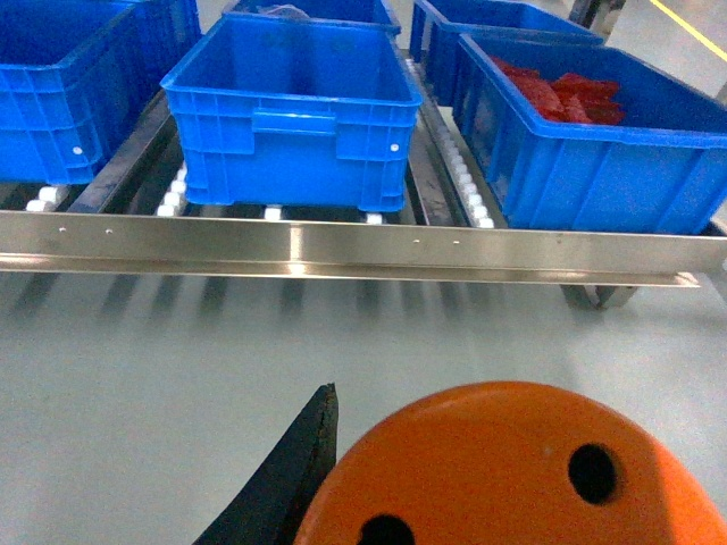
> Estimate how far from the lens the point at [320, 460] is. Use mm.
It's about 83 mm away.
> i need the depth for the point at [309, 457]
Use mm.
The point at [309, 457] sits about 79 mm away.
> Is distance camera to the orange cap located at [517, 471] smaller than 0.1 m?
Yes
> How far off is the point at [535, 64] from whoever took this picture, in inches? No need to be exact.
38 in.
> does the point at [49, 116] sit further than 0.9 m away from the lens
No
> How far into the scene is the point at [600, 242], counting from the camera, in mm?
Roughly 655 mm from the viewpoint.
